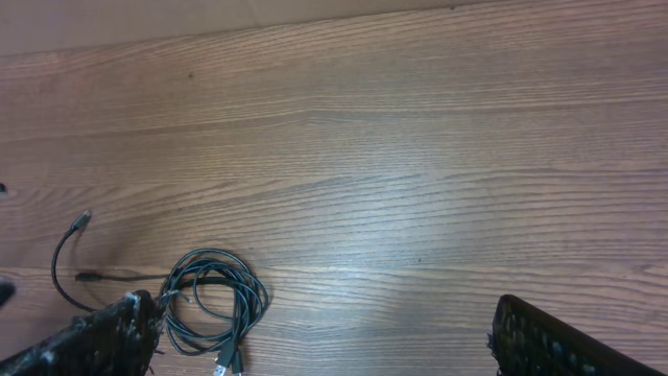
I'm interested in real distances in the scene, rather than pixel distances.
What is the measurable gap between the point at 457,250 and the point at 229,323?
0.31 metres

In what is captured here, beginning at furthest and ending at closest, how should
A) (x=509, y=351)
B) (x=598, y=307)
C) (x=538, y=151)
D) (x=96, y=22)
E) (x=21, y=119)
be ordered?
(x=21, y=119) → (x=96, y=22) → (x=538, y=151) → (x=598, y=307) → (x=509, y=351)

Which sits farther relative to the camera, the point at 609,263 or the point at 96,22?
the point at 96,22

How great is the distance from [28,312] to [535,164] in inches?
29.06

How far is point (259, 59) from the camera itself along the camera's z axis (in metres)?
0.53

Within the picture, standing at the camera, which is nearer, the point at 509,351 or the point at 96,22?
the point at 509,351

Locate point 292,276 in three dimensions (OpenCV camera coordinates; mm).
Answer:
(-50, 118, 444)

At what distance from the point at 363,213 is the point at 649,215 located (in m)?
0.34

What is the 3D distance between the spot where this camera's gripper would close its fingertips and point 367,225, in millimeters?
353

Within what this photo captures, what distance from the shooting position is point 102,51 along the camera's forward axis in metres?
0.58

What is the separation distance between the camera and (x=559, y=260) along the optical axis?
398 mm

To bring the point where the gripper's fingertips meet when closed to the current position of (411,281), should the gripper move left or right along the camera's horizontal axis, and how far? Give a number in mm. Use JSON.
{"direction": "right", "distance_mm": 100}

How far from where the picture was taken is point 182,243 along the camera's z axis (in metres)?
0.48

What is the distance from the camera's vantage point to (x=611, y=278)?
1.265 feet

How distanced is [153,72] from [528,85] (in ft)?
1.87

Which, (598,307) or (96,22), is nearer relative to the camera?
(598,307)

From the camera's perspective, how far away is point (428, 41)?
19.30 inches

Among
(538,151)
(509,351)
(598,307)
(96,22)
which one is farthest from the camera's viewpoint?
(96,22)

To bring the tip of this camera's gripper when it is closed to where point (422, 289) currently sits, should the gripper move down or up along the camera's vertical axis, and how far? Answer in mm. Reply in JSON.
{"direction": "down", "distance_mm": 92}

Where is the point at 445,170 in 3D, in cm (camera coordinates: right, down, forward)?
(15.0, -2.0, 44.4)

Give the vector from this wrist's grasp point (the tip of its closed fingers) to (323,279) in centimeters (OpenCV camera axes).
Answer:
(-1.0, 8.5, 34.2)

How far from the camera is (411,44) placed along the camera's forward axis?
493 millimetres

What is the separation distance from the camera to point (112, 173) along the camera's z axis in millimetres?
524

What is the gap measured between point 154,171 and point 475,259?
0.47 m

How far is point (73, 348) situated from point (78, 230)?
22.11 inches

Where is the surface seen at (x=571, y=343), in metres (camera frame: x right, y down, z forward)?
(0.047, 0.031, 0.066)

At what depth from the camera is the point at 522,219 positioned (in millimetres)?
415
